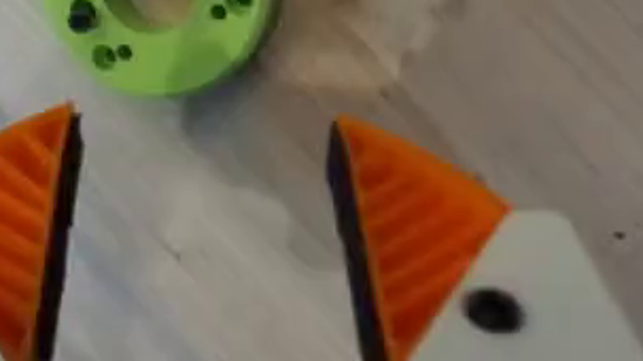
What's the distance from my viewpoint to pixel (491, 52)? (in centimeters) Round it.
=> 28
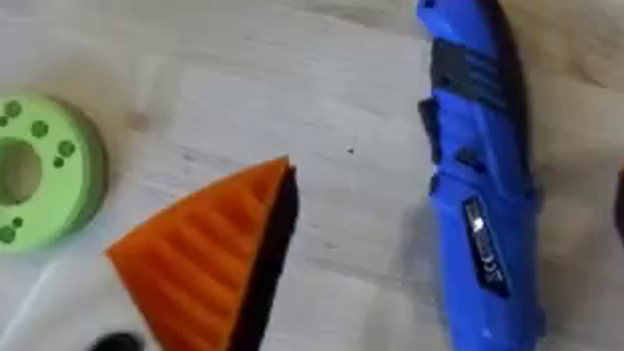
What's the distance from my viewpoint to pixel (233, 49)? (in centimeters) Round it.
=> 43
